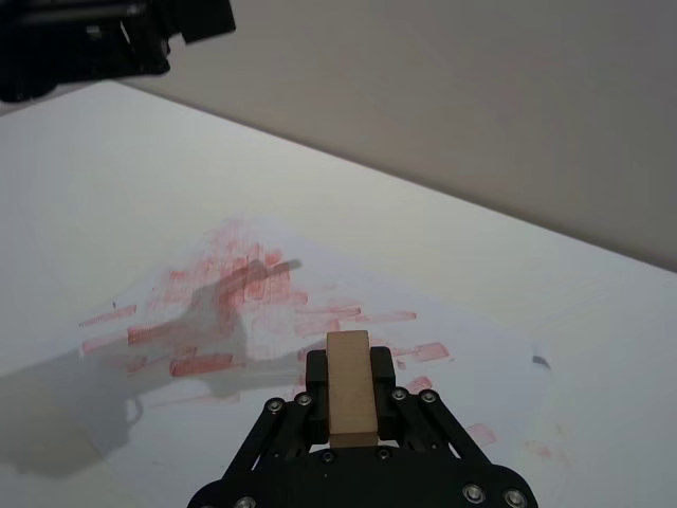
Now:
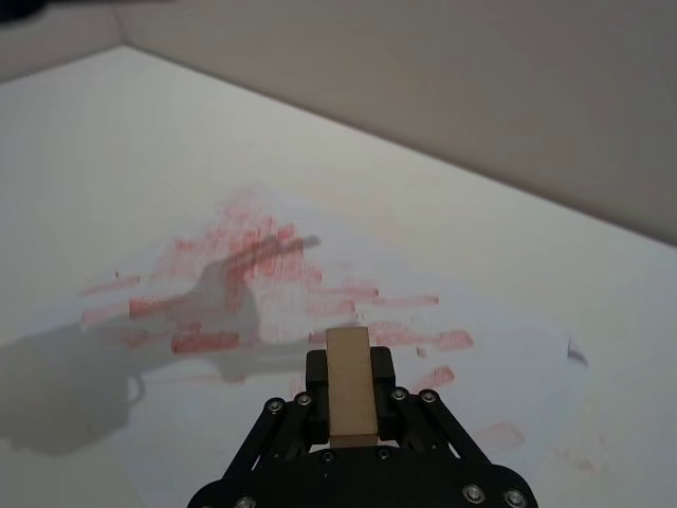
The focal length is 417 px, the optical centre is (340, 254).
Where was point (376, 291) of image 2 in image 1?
[358, 309]
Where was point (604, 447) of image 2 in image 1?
[568, 442]
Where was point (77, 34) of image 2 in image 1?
hidden
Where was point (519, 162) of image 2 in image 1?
[487, 184]
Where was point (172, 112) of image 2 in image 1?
[161, 146]
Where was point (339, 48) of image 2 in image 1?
[316, 83]
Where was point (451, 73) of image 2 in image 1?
[420, 105]
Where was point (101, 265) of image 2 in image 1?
[97, 295]
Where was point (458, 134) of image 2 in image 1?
[430, 160]
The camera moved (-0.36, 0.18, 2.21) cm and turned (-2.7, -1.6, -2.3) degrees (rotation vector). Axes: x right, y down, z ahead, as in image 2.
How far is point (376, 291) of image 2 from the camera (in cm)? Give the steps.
Same point in image 1: (358, 309)
Lens distortion: small
Without the rotation = (358, 309) rotated by (2.7, 1.6, 2.3) degrees = (368, 290)
Disparity in x = 368 − 376 = -8 px, too small to triangulate
Estimated depth ≈ 27.1 cm
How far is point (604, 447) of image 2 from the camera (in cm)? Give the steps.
Same point in image 1: (568, 442)
Lens distortion: small
Without the rotation = (568, 442) rotated by (2.7, 1.6, 2.3) degrees = (571, 431)
Disparity in x = 571 − 604 = -33 px
Pixels from centre = 571 − 340 = 231 px
Depth = (focal length × move right − pixels from centre × move ahead) ÷ disparity = (417 × (-0.36) − 231 × 2.21) ÷ (-33) = (-150.12 − 510.51) ÷ (-33) = -660.63 ÷ (-33) = 20.0 cm
